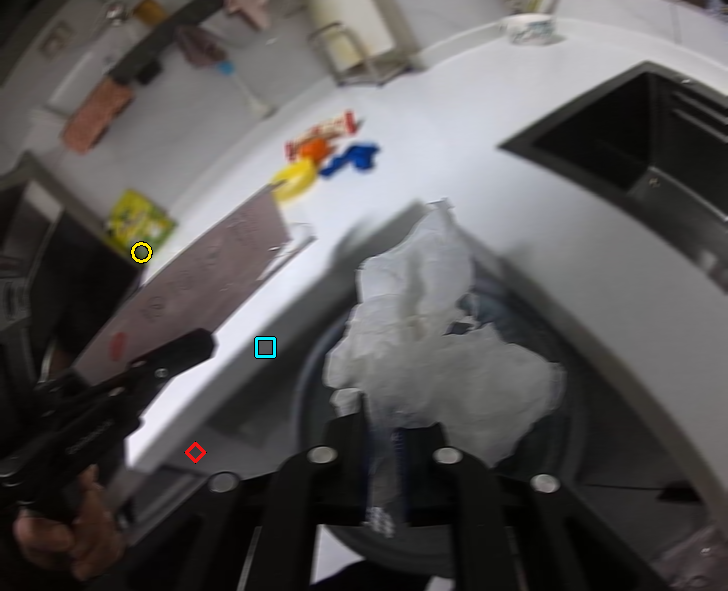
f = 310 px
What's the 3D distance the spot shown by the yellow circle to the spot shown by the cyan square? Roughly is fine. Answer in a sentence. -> The distance of the spot shown by the yellow circle from the spot shown by the cyan square is about 24 in.
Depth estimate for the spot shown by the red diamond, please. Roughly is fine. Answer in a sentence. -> In camera coordinates, the spot shown by the red diamond has a depth of 14 in.
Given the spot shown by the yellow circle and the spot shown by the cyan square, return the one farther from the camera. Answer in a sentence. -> In this photo, of the spot shown by the yellow circle and the spot shown by the cyan square, the more distant one is the spot shown by the yellow circle.
